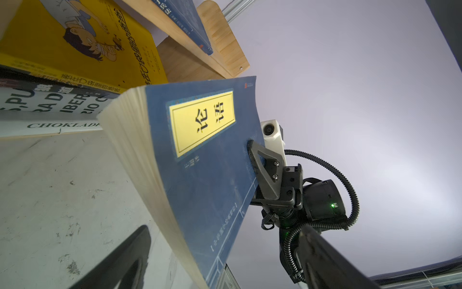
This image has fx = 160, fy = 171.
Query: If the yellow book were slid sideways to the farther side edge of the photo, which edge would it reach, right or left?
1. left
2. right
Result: 2
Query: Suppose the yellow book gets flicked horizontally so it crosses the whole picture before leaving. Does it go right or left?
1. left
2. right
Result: 2
